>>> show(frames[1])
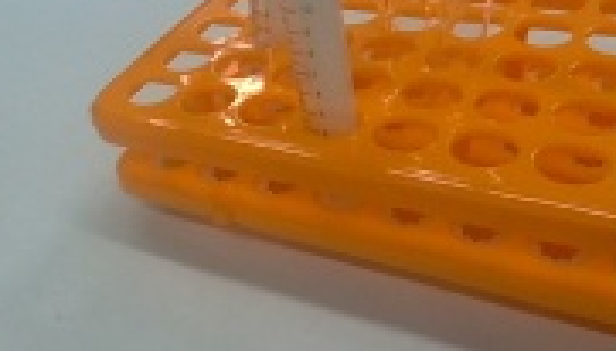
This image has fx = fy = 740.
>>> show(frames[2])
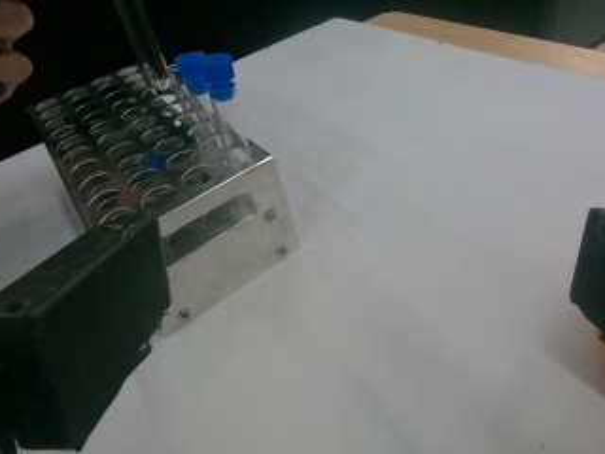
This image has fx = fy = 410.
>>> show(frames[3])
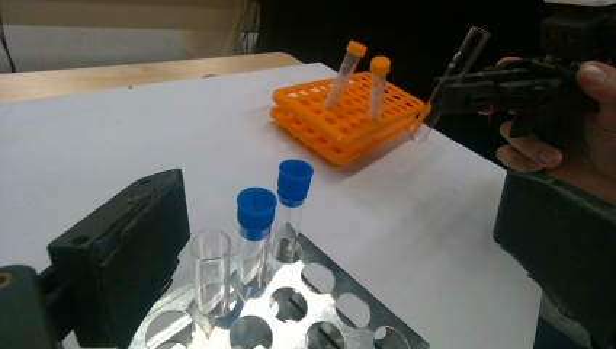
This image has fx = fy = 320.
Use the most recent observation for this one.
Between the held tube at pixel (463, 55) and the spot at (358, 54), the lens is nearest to the held tube at pixel (463, 55).
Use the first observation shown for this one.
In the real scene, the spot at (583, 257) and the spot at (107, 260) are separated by 6 inches, point to point.
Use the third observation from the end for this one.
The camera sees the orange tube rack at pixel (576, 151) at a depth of 8 inches.
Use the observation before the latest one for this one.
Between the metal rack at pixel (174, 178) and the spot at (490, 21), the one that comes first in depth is the metal rack at pixel (174, 178).
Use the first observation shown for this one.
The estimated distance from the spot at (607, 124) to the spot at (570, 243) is 2 inches.
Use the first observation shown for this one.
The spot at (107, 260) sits 10 inches from the camera.
